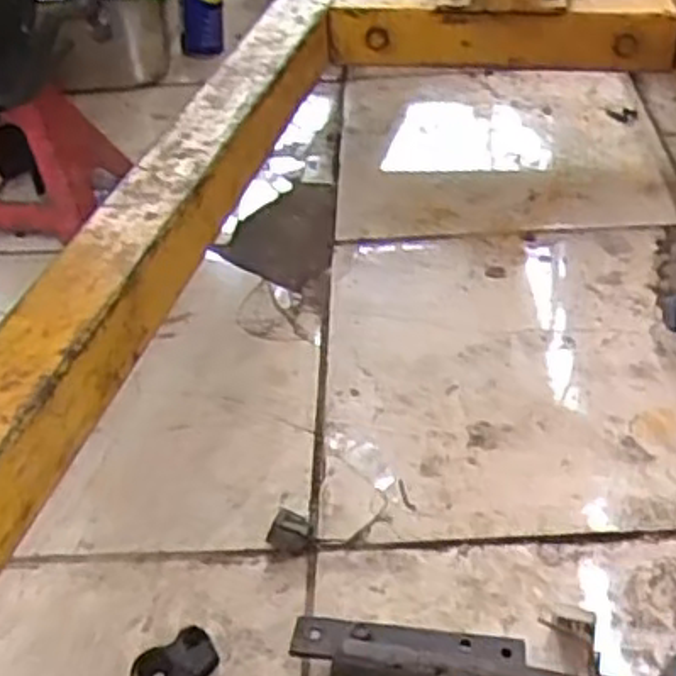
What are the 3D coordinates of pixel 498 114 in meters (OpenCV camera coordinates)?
(0.201, -0.279, 1.171)

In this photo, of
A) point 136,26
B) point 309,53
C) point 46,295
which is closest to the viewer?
point 46,295

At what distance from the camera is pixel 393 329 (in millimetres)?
938

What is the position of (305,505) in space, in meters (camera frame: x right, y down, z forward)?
(-0.025, 0.133, 0.770)

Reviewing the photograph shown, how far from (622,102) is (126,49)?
650 mm

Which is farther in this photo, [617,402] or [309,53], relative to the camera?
[309,53]

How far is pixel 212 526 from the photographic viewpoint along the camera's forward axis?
762 mm

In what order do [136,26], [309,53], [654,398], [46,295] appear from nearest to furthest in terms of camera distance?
[46,295] → [654,398] → [309,53] → [136,26]

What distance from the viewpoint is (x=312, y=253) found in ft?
3.393

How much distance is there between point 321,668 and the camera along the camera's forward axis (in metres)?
0.664

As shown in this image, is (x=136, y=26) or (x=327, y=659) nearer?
(x=327, y=659)

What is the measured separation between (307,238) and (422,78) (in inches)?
13.21

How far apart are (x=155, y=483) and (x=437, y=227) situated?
1.417 feet

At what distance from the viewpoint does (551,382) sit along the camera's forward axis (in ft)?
2.819

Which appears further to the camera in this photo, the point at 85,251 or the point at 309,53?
the point at 309,53

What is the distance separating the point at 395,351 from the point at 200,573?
28.8 centimetres

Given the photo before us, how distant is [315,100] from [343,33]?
0.185 meters

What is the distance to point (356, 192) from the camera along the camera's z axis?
1.107 meters

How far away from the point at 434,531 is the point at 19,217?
570mm

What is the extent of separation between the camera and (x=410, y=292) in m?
0.964

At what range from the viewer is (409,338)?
0.922m

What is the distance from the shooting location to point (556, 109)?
4.019 ft

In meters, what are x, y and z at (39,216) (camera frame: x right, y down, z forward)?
(-0.314, -0.130, 1.028)
